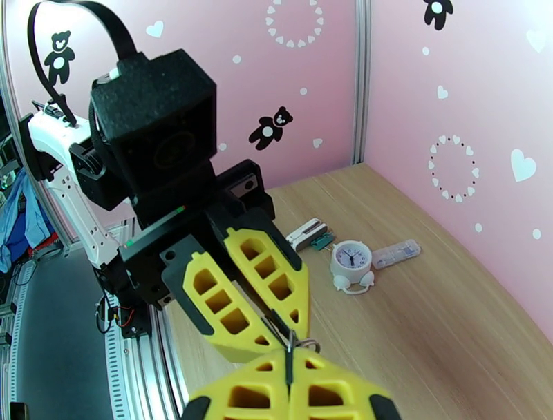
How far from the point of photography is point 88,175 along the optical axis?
215 mm

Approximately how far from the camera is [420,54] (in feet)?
1.979

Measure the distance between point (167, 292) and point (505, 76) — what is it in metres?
0.661

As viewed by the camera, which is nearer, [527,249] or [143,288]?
[143,288]

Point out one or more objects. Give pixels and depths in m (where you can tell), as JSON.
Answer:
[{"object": "white-and-green block", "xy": [309, 235], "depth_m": 0.664}, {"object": "small white clock", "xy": [350, 259], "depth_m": 0.598}, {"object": "clear plastic stick", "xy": [396, 253]}]

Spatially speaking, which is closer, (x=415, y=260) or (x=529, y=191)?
(x=529, y=191)

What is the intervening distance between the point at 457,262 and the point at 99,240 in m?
0.763

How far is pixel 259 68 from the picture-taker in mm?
723

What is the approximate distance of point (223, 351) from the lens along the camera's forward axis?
0.387 ft

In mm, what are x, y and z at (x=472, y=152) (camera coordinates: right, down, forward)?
(431, -151, 558)

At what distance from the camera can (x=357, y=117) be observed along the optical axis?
0.921 meters

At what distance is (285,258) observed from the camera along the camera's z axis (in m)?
0.141

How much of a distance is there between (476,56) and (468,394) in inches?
26.86

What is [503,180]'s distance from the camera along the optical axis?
49.1 centimetres

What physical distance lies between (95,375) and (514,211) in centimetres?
93.5

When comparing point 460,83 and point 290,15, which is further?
point 290,15

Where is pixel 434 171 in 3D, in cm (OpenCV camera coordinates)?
(39.2, -12.2, 69.7)

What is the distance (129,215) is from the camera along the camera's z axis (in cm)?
78.1
